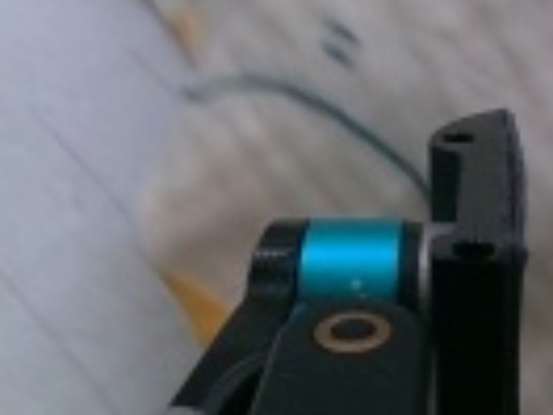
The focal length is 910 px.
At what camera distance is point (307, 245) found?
0.09 metres

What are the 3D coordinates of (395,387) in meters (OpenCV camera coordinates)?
(0.008, 0.012, 0.064)

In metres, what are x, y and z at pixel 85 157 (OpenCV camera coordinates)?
(-0.030, -0.009, 0.161)

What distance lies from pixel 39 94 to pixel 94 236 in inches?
1.24

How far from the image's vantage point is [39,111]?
167 mm

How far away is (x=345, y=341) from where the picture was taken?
0.231 ft

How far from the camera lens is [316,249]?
3.34 inches

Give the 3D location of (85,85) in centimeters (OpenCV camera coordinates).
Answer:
(-3.2, -2.2, 16.9)

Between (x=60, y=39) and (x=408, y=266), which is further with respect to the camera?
(x=60, y=39)

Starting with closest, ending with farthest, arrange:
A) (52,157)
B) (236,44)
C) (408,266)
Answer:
(408,266) < (236,44) < (52,157)

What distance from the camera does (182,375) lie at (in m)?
0.14

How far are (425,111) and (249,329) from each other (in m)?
0.05

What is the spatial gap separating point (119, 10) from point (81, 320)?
63 mm

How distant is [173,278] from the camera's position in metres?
0.13

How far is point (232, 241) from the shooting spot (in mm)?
124

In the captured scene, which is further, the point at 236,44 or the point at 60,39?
the point at 60,39

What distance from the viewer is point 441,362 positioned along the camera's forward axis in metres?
0.08

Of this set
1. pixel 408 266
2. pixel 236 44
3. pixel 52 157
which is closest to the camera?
pixel 408 266

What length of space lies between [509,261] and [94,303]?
0.09m

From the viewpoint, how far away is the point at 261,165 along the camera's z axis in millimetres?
122

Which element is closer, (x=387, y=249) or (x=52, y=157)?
(x=387, y=249)

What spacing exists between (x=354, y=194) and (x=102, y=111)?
0.06 metres
